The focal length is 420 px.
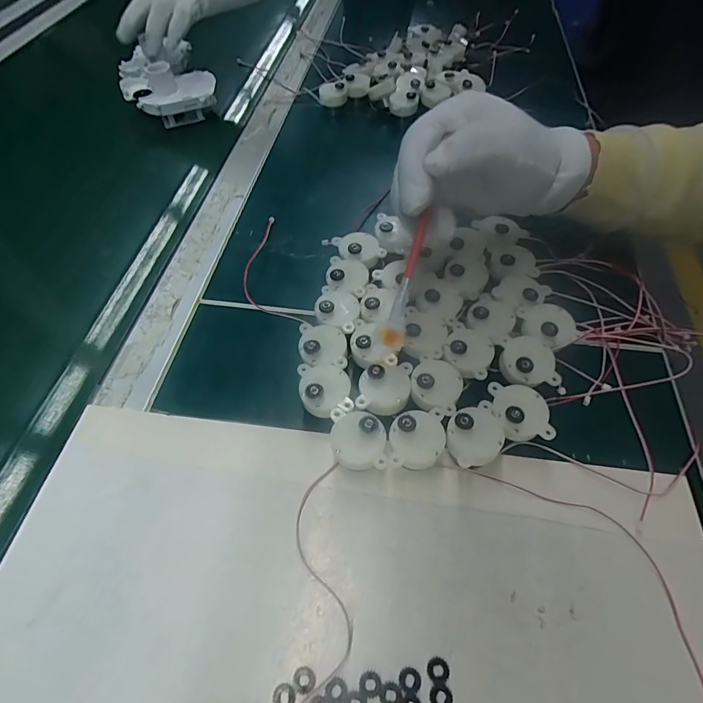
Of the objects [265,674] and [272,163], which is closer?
[265,674]

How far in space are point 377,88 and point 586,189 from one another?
0.30m

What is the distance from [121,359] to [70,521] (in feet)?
0.37

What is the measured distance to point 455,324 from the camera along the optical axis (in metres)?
0.29

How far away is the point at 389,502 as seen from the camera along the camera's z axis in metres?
0.25

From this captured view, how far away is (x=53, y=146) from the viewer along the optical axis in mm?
1486

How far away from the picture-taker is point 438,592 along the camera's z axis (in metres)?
0.22

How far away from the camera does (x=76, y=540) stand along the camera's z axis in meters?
0.24

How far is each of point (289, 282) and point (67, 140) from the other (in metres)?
1.63

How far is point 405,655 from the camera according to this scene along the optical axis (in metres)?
0.21

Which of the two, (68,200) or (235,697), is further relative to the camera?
(68,200)

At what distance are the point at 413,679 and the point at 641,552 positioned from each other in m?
0.14

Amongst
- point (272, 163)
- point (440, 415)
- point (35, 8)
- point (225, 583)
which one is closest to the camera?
point (225, 583)

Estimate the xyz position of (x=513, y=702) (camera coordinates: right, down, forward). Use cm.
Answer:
(7.5, 16.2, 19.5)

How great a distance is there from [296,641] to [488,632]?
0.10 m

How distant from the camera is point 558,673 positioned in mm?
201

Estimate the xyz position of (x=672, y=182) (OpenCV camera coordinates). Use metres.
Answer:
(0.215, -0.113, 0.284)

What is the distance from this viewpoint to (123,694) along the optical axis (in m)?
0.20

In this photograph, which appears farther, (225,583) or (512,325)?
(512,325)

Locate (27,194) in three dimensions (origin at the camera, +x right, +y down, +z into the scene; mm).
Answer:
(-1130, -546, 1480)

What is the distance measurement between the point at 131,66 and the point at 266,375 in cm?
46.0

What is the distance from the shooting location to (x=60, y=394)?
0.972ft

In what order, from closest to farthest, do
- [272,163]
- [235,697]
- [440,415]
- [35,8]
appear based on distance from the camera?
[235,697], [440,415], [272,163], [35,8]
